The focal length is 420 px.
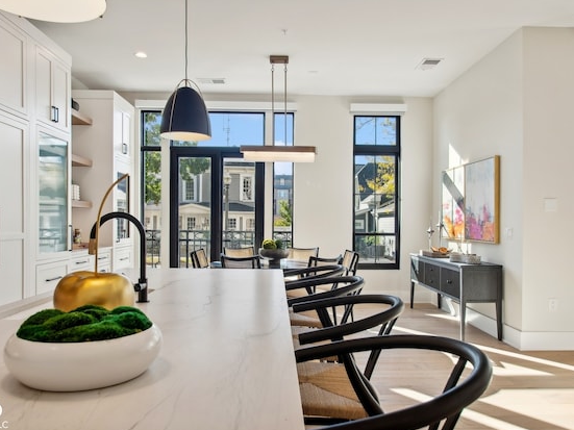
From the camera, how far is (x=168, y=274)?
2.31 m

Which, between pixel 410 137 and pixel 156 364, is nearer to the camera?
pixel 156 364

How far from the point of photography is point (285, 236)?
6.11 meters

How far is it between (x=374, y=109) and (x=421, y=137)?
0.81m

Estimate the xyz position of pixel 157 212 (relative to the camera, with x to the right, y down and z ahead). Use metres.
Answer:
(-1.88, -0.03, 6.03)

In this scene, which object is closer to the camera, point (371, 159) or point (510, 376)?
point (510, 376)

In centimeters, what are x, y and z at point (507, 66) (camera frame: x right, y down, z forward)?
(217, -147, 414)

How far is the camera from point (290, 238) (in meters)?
6.10

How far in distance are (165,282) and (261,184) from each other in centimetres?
416

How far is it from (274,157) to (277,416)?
4452 millimetres

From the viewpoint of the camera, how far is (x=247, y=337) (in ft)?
3.50

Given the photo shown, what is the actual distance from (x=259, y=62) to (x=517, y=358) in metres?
3.91

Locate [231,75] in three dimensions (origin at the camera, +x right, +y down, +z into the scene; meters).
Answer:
(-0.69, -1.73, 5.18)

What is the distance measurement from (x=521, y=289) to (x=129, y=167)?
16.0 feet

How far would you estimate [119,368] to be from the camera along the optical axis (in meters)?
0.72

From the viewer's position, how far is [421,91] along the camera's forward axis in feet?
19.1

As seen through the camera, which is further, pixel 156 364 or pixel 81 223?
pixel 81 223

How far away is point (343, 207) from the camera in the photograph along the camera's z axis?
608 centimetres

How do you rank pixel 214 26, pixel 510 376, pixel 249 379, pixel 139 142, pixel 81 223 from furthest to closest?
pixel 139 142, pixel 81 223, pixel 214 26, pixel 510 376, pixel 249 379

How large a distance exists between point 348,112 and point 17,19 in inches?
164

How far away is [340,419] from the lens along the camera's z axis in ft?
4.12

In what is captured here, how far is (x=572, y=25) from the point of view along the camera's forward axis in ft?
12.7

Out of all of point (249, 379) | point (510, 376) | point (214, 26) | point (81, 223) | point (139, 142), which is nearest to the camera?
point (249, 379)
